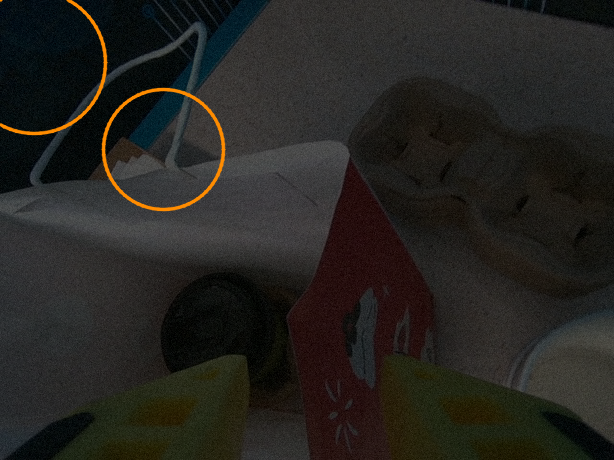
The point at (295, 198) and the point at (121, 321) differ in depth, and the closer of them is the point at (295, 198).
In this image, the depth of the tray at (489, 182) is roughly 264 mm.
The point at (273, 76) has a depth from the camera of 522 mm.
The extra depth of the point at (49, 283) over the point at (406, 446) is 151 mm.
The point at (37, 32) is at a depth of 468 mm.
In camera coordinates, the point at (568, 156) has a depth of 260 mm.
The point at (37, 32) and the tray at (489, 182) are 555 mm apart.
